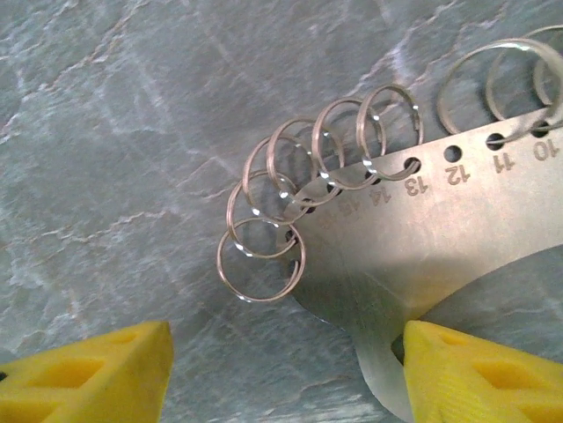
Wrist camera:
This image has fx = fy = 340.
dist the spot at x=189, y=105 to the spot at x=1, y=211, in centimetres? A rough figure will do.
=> 8cm
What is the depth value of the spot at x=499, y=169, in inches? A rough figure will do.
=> 3in
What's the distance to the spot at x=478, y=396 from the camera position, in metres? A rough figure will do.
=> 0.06m
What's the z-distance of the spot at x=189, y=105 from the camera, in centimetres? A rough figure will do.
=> 10cm
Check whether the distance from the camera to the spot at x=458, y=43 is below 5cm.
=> nope
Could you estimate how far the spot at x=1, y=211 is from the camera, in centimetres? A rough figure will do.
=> 11cm
